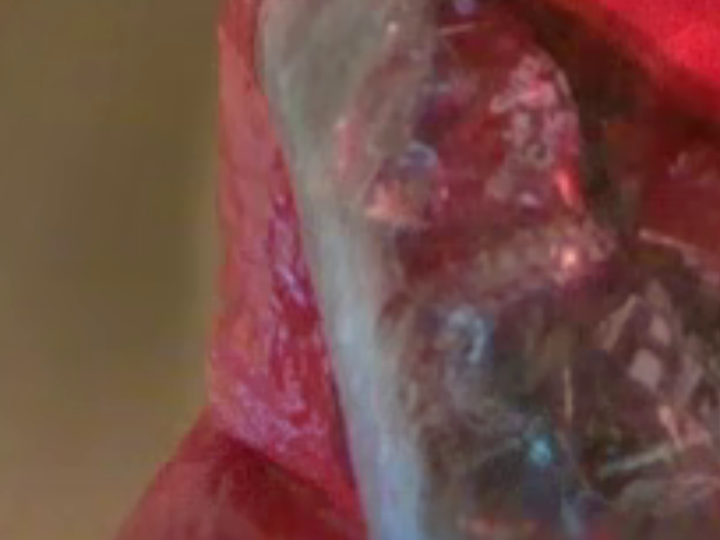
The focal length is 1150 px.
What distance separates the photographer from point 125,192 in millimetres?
295

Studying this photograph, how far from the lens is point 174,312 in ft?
0.961

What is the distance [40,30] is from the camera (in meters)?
0.299

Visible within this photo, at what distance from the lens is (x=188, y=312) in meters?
0.292

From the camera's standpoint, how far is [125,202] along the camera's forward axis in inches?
11.62
